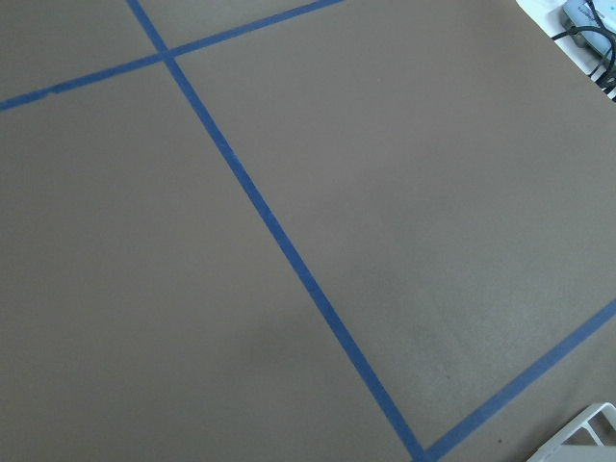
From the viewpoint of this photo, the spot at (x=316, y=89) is 419 mm away.
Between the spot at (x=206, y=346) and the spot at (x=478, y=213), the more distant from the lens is the spot at (x=478, y=213).
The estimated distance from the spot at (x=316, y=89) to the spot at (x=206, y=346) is 253 mm.
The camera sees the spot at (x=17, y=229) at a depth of 320 mm.
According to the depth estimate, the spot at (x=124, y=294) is 314 mm from the camera.
